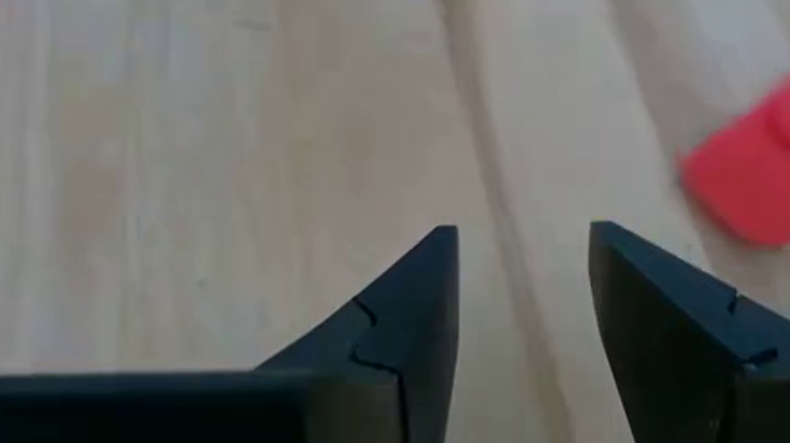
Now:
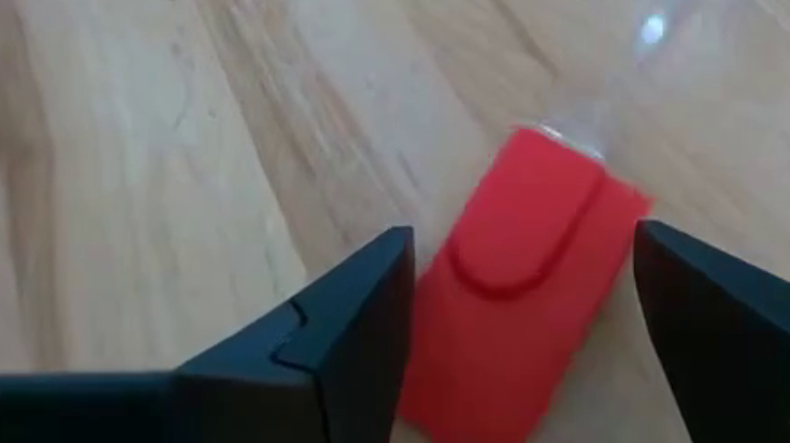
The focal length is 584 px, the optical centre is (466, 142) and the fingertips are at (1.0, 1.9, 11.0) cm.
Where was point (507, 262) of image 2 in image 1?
out of view
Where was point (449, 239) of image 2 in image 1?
[767, 105]
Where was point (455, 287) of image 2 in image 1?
[766, 135]
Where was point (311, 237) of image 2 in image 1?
[653, 86]
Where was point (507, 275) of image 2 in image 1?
out of view
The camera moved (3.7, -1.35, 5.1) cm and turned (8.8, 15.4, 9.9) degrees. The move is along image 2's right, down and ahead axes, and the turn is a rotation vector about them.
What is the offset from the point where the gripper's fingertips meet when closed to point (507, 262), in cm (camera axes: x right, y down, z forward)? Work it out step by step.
Same point in image 1: out of view, so can't triangulate
Depth ~ 10.7 cm
Right of the camera = (x - centre x) * depth / focal length = (507 - 466) * 10.7 / 584 = 0.8 cm
Down from the camera = (y - centre y) * depth / focal length = (262 - 142) * 10.7 / 584 = 2.2 cm
From the fingertips = (right, down, depth) - fingertips = (0.8, 2.2, 10.7) - (1.0, 1.9, 11.0) = (-0.2, 0.3, -0.3) cm
Between the fingers? yes
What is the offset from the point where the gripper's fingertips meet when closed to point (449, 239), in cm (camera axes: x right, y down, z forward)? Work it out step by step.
Same point in image 1: (767, 105)
Lens distortion: small
Corrected for the turn = (767, 105) rotated by (-8.8, -15.4, -9.9) degrees = (586, 161)
Shift in x = 586 - 449 = 137 px
Pixels from centre = 586 - 466 = 120 px
Depth = (focal length * move right - pixels from centre * move ahead) / shift = (584 * 3.7 - 120 * 5.1) / 137 = (2160.8 - 612) / 137 = 1548.8 / 137 = 11.3 cm
Right of the camera = (x - centre x) * depth / focal length = (449 - 466) * 11.3 / 584 = -0.3 cm
Down from the camera = (y - centre y) * depth / focal length = (239 - 142) * 11.3 / 584 = 1.9 cm
From the fingertips = (right, down, depth) - fingertips = (-0.3, 1.9, 11.3) - (1.0, 1.9, 11.0) = (-1.3, 0.0, 0.3) cm
Between the fingers? yes
